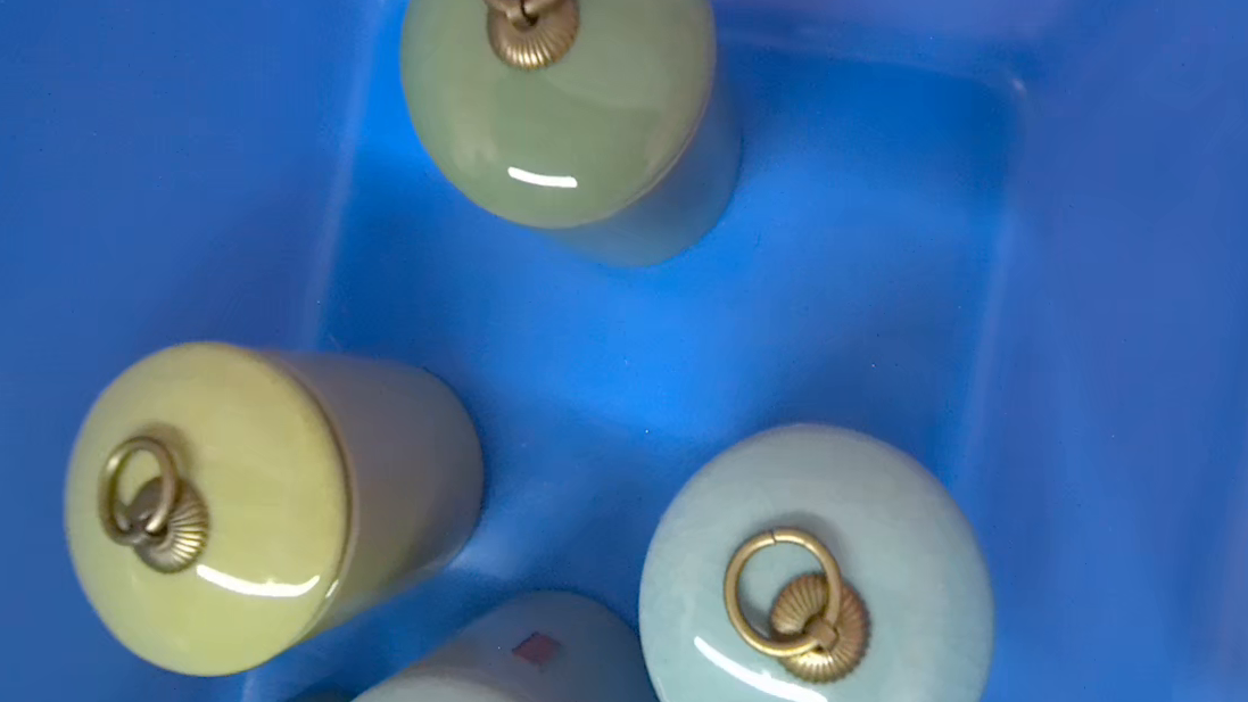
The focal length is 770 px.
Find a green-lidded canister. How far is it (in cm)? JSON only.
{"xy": [567, 104], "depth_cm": 18.4}
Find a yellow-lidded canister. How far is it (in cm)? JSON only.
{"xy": [271, 488], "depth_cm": 18.8}
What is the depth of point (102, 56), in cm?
20.8
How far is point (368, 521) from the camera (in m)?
0.202
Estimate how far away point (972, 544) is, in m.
0.170
